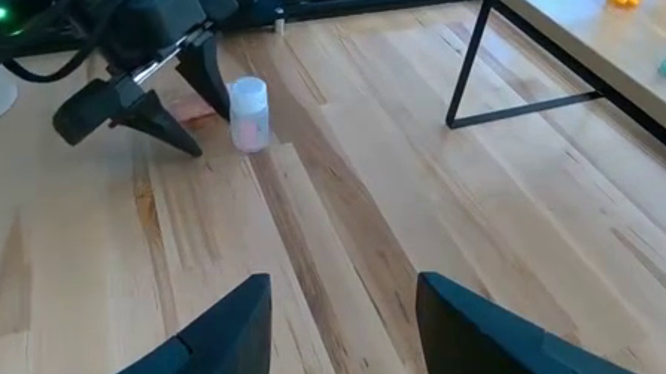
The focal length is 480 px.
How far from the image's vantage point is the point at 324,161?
1.463ft

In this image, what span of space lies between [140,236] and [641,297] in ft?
1.266

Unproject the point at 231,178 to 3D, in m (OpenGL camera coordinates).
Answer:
(-0.089, 0.008, -0.421)

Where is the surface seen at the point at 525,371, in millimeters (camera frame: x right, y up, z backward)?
(26, -25, -65)

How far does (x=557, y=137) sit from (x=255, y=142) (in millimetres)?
303

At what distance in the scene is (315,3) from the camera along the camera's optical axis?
2.060 feet

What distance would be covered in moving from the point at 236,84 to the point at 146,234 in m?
0.156

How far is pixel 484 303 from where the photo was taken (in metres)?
0.089

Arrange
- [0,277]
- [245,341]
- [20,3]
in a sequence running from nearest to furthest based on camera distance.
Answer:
[245,341] < [20,3] < [0,277]

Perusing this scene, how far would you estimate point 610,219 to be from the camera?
16.81 inches

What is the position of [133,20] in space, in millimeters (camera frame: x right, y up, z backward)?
(-138, 115, -331)

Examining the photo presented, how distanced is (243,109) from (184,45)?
0.072 m

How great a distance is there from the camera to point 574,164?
0.475 meters

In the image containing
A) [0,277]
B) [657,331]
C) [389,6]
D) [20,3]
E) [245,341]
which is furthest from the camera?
[389,6]

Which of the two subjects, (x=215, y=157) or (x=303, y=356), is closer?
(x=303, y=356)

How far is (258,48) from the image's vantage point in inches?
22.59

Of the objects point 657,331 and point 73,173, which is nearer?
point 657,331

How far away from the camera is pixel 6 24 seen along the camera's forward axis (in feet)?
0.963

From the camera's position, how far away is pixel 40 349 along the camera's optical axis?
0.295m

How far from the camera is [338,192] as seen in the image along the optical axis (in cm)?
42.0

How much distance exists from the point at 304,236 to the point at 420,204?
0.107 metres

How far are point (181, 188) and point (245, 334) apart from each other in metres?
0.353

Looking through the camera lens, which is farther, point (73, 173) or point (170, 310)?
point (73, 173)
